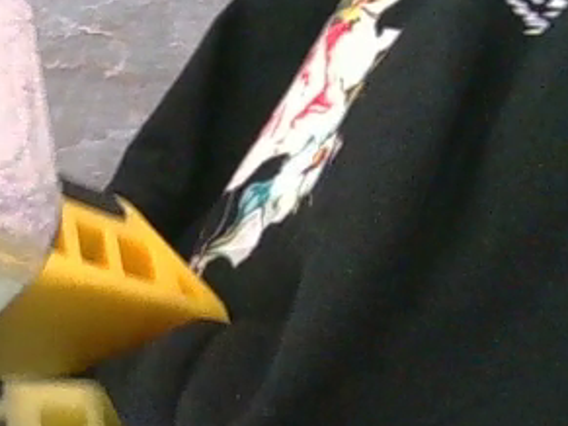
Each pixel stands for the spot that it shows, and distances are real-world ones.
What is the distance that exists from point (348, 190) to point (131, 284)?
0.056 metres

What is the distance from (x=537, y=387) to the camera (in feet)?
0.539

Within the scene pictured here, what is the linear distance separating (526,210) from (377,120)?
0.132 ft

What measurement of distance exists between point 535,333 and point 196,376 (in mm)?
73

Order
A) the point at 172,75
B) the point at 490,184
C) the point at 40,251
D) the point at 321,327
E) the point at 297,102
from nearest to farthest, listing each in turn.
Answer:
the point at 40,251
the point at 321,327
the point at 490,184
the point at 297,102
the point at 172,75

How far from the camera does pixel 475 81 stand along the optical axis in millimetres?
195

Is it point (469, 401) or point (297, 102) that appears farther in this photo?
point (297, 102)

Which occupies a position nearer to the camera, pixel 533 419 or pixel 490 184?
pixel 533 419

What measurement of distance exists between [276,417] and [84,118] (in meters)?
0.240

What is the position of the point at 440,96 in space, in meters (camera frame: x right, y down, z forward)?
(0.036, -0.027, 0.188)

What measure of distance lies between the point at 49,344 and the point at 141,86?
22.1cm

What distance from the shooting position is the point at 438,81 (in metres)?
0.190

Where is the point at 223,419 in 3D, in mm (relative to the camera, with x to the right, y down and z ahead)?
(-12, 41, 149)

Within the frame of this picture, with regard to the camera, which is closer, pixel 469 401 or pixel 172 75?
pixel 469 401

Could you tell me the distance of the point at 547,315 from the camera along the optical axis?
0.171 metres

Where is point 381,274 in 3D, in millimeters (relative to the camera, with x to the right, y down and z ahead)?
(21, 13, 168)

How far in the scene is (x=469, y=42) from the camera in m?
0.197

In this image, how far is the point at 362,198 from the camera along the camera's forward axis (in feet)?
0.578

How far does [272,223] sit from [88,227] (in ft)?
0.189

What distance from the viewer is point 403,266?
0.562 ft

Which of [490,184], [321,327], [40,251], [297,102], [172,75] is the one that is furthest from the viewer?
[172,75]

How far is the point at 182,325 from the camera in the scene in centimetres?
16.8

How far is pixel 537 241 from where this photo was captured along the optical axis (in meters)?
0.175
